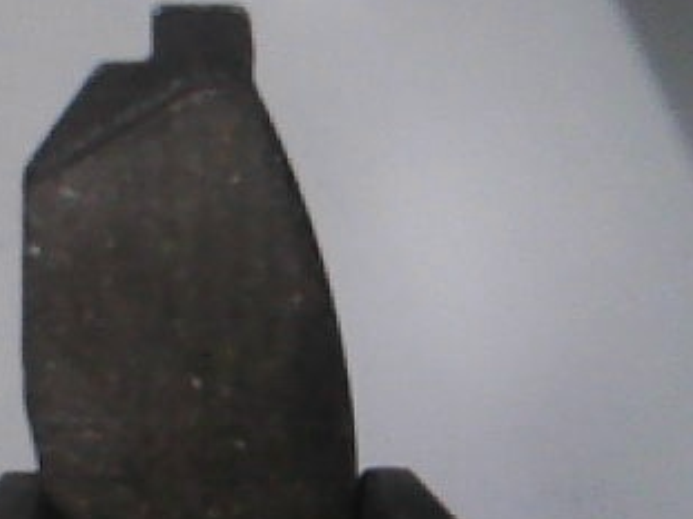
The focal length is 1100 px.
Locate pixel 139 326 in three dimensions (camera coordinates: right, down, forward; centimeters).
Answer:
(-2.2, 0.7, 11.4)

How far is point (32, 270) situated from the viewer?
113 mm

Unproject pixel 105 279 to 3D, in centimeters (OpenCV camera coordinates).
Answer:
(-2.5, 0.2, 11.4)

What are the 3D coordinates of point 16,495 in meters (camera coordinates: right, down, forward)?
(-0.034, 0.024, 0.109)

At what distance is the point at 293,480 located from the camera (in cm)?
11.6

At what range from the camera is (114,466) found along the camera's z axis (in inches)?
4.45

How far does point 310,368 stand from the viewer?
0.115m

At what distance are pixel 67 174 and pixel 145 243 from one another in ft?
0.036

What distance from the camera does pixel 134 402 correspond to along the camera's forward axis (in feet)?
0.373

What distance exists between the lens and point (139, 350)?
4.48 inches

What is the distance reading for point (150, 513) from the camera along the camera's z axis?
0.113 m

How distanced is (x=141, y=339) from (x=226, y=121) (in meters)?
0.025

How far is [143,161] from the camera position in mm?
113

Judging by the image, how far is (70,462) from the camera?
11.2 centimetres
